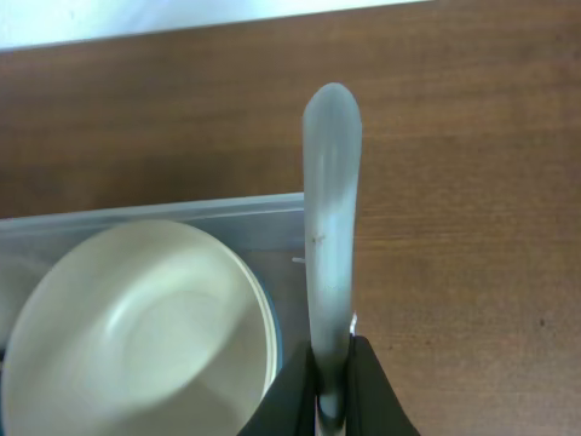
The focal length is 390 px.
The surface at 470,314 is how far from the surface at 297,366 (m)? 0.250 meters
Compute the depth of the surface at 226,158 in camera coordinates. (Unit: m) 0.371 meters
between the surface at 297,366 and the surface at 527,62 which is further from camera the surface at 527,62
Give the depth of the surface at 243,120 relative to the camera. (Unit: m) 0.380 meters
